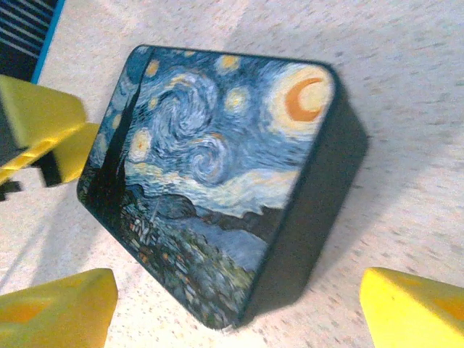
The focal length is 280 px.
Across, is the swirl-printed box near [225, 159] bigger than 300 millimetres? Answer yes or no.
no
From this vantage point, how far off is the swirl-printed box near [225, 159] in mm?
140 millimetres, roughly.
